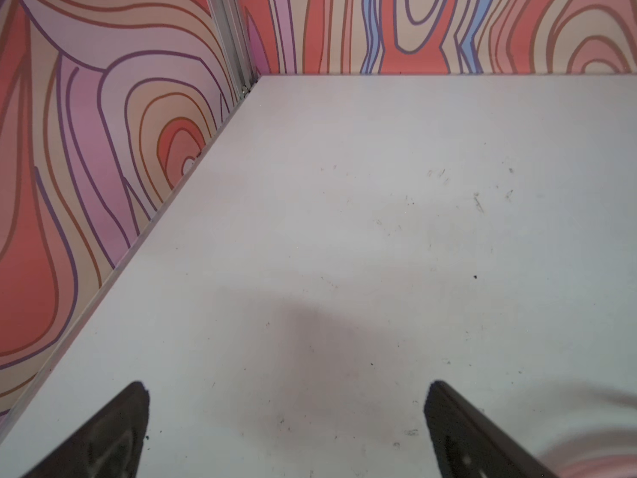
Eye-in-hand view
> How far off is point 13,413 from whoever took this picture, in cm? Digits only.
24.2
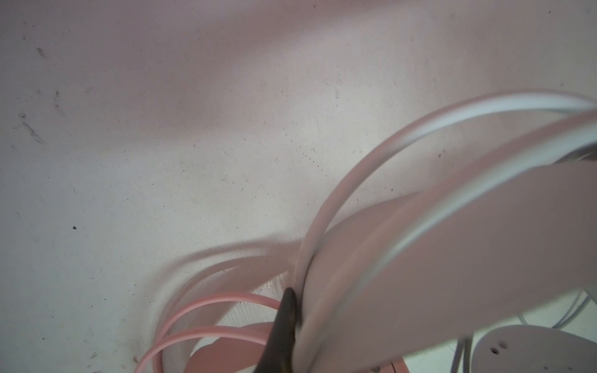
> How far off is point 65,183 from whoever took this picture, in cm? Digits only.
16.1
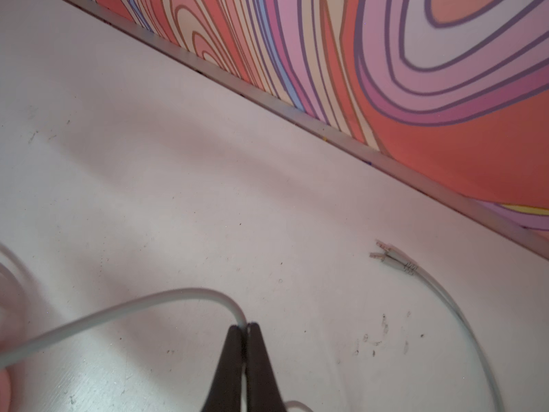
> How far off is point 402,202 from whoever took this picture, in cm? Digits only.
30.7
